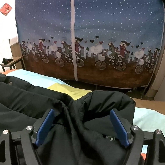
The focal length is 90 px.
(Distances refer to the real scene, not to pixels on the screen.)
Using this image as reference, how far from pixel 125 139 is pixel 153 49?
81.3 centimetres

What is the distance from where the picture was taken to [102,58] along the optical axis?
0.693 meters

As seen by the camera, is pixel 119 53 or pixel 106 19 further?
pixel 119 53

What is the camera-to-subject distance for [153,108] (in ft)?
0.847

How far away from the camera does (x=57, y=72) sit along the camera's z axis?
0.885 meters

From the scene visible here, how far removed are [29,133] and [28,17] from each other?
99.7 centimetres

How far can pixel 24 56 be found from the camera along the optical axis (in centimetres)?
93.8

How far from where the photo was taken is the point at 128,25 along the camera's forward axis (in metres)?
0.490

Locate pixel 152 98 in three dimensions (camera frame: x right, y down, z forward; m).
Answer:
(0.876, 0.191, 0.863)

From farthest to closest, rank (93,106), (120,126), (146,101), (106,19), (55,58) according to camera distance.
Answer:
(55,58) → (106,19) → (146,101) → (93,106) → (120,126)

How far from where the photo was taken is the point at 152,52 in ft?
1.860

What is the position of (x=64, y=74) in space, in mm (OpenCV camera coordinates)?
(-175, -76, 876)

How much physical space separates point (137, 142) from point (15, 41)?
4.932 ft

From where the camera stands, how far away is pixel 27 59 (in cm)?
93.9

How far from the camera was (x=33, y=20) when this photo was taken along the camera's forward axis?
1.997 ft

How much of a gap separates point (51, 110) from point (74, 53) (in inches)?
26.73

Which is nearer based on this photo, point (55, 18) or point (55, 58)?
point (55, 18)
